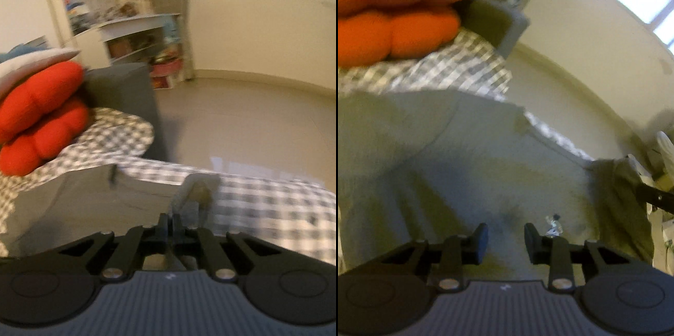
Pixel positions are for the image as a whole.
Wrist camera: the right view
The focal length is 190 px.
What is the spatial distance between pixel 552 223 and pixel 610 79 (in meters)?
1.82

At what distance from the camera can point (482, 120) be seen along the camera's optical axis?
23.8 centimetres

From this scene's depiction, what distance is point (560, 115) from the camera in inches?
46.34

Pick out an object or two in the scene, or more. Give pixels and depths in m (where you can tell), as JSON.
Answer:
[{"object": "grey-and-white checked cover", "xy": [460, 70], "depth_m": 0.335}, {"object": "raised cloth", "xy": [621, 201]}, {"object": "grey garment", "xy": [445, 165], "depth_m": 0.186}]

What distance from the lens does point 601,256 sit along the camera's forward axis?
0.07m

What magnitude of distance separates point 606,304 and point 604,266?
0.02 metres

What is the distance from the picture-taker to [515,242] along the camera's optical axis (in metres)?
0.18

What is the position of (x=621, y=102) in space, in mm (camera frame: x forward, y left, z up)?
(1594, -1131, 667)

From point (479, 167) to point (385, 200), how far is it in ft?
0.34

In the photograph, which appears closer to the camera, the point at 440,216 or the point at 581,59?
the point at 440,216

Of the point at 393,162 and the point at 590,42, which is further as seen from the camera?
the point at 590,42

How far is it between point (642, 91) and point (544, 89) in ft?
3.46

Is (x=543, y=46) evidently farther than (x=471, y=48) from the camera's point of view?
Yes

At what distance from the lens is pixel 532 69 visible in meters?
1.42

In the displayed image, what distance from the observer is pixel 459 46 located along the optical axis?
379 mm

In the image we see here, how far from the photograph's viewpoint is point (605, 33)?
1225mm

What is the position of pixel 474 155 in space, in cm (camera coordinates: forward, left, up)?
(21.1, 3.4, 1.4)

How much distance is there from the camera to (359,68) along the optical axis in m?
0.22
